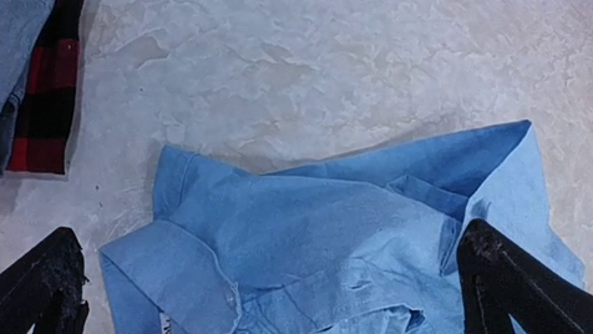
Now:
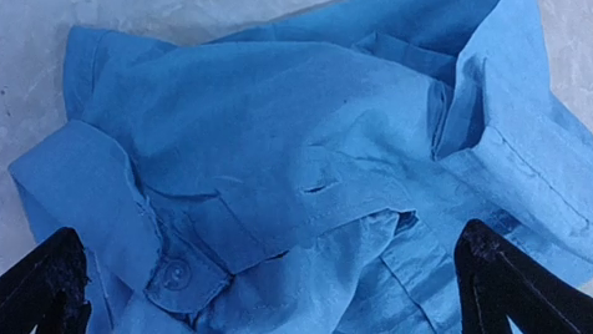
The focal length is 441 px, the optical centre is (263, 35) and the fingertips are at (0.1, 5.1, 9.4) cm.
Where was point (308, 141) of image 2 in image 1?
[353, 255]
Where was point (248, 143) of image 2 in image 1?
[307, 253]
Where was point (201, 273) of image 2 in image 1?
out of view
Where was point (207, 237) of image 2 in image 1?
[271, 316]
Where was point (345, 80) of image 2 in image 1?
[381, 214]
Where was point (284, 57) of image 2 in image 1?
[335, 192]
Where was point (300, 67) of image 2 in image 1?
[347, 201]
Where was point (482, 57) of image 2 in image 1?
[488, 201]
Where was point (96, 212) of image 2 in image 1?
[183, 292]
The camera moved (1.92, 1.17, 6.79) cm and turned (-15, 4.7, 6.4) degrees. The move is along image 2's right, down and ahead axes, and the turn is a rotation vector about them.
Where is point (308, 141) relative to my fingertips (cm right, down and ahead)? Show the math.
Match in image 1: (353, 255)
Lens distortion: too large to triangulate
Depth: about 14.3 cm
Right of the camera = (x - centre x) * depth / focal length = (308 - 263) * 14.3 / 441 = 1.5 cm
Down from the camera = (y - centre y) * depth / focal length = (141 - 35) * 14.3 / 441 = 3.4 cm
Offset = (right, down, depth) - fingertips = (1.5, 3.4, 14.3) - (0.1, 5.1, 9.4) = (1.4, -1.7, 4.9) cm
Would the fingertips close on that exact spot? no
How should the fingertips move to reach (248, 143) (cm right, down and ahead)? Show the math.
Match in image 1: (307, 253)
Lens distortion: too large to triangulate
Depth: about 15.7 cm
Right of the camera = (x - centre x) * depth / focal length = (248 - 263) * 15.7 / 441 = -0.5 cm
Down from the camera = (y - centre y) * depth / focal length = (143 - 35) * 15.7 / 441 = 3.8 cm
Offset = (right, down, depth) - fingertips = (-0.5, 3.8, 15.7) - (0.1, 5.1, 9.4) = (-0.6, -1.3, 6.3) cm
Would the fingertips close on that exact spot? no
